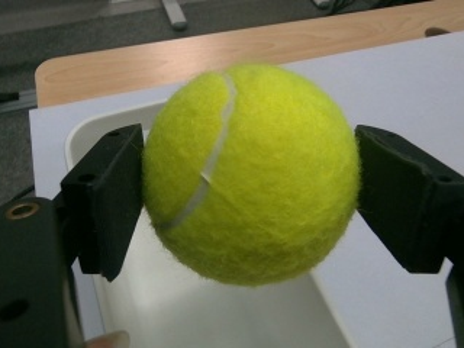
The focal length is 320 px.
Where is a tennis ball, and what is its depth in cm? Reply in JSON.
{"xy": [251, 163], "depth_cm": 7.9}
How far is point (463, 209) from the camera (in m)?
0.076
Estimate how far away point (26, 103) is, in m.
1.208
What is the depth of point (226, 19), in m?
1.637
